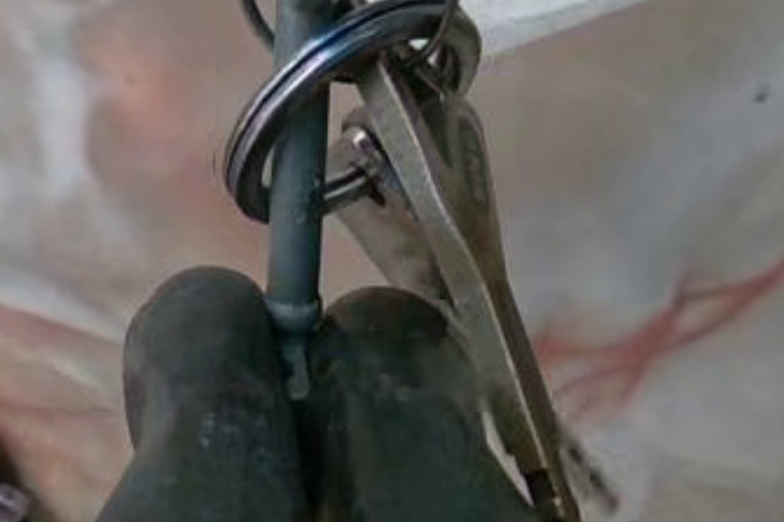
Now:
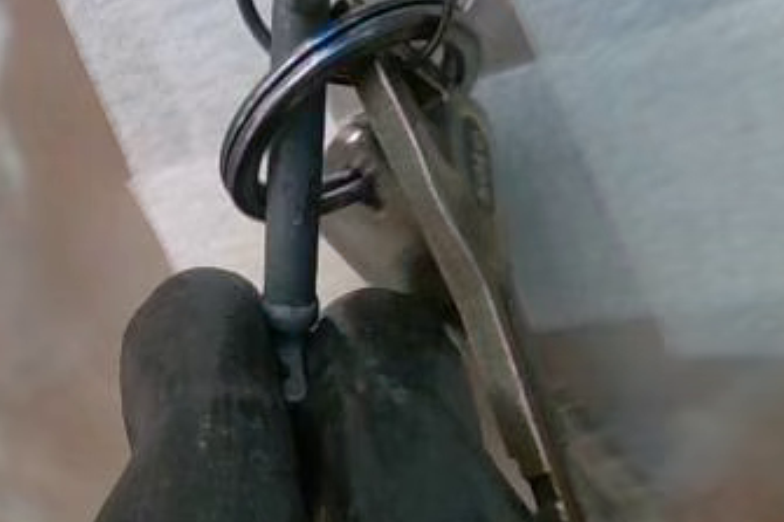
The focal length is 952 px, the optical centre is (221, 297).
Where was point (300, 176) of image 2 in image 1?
on the gripper
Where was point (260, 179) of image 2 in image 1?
on the gripper
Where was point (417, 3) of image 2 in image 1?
on the gripper
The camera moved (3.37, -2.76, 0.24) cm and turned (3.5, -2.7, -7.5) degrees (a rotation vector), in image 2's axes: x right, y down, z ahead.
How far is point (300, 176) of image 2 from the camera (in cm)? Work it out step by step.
Match in image 1: it moves with the camera, so can't triangulate
Depth: about 9.8 cm
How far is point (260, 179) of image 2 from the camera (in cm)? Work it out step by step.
Match in image 1: it moves with the camera, so can't triangulate
Depth: about 10.1 cm
